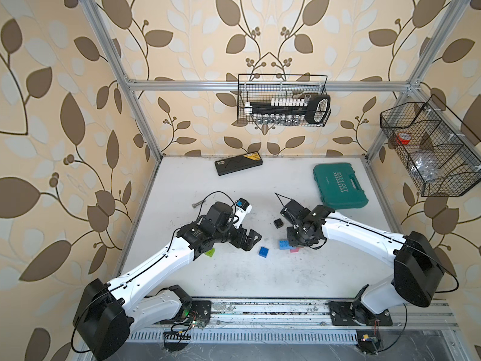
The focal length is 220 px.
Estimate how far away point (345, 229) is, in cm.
55.0
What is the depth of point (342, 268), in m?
0.855
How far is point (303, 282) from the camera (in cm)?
82.6
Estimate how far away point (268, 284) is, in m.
0.821
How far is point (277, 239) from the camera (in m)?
0.926
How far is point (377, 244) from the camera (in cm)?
48.1
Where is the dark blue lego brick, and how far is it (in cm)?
(263, 251), 87.8 cm
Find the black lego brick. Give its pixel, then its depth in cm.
(278, 223), 95.0 cm
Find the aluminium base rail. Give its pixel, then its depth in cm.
(243, 314), 76.6 cm
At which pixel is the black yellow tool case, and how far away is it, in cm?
(229, 165), 116.9 cm
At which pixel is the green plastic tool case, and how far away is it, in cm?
(338, 185), 104.0 cm
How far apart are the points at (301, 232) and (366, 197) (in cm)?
49.7
